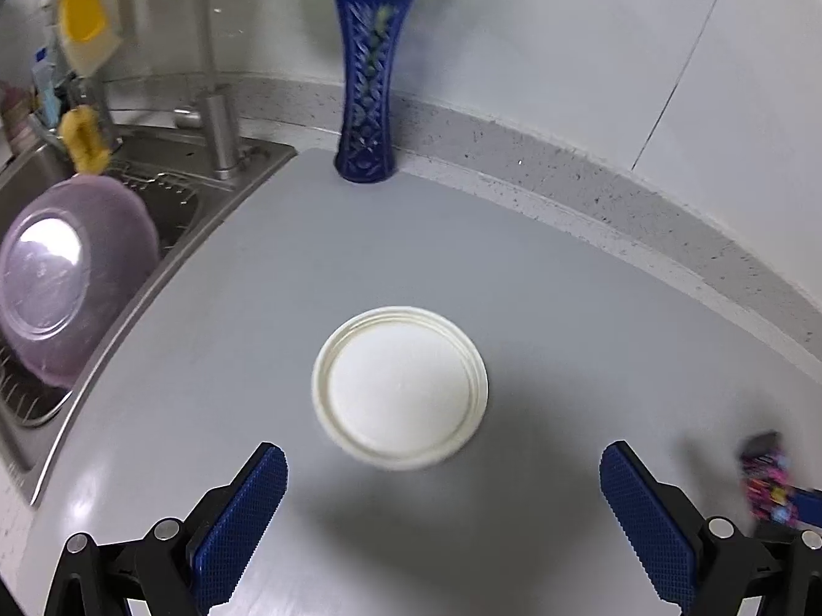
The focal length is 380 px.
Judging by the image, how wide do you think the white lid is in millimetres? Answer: The white lid measures 97 mm across.
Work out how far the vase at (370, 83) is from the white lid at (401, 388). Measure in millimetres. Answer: distance from the vase to the white lid is roughly 224 mm
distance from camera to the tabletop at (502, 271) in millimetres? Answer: The tabletop is at a depth of 278 mm.
